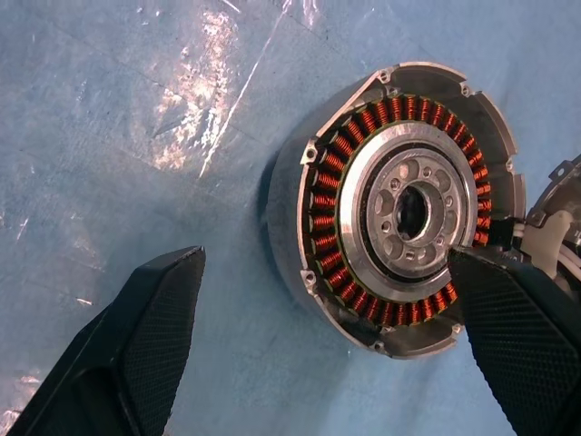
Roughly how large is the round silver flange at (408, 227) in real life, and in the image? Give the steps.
Actual size ≈ 6.7 cm
Edge pixels: (408, 122), (408, 301)
Apparent size = 301 - 122 = 179 px
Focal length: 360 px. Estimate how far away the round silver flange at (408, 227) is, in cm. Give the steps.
Distance = focal length × actual size / apparent size = 360 × 6.7 / 179 = 13.5 cm
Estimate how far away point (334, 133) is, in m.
0.124
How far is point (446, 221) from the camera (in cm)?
14.0
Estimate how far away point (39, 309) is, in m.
0.108
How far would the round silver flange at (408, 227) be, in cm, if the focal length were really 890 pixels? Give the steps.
Distance = focal length × actual size / apparent size = 890 × 6.7 / 179 = 33.3 cm
